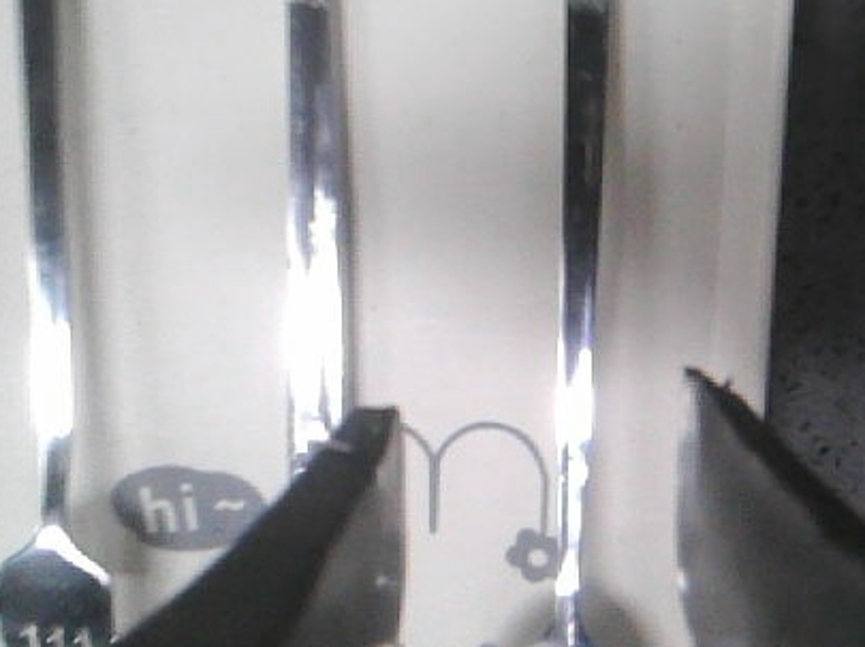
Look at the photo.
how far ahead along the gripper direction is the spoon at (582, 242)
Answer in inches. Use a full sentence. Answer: The forward offset of the spoon at (582, 242) from the gripper's fingertips along the approach axis is 3.4 in.
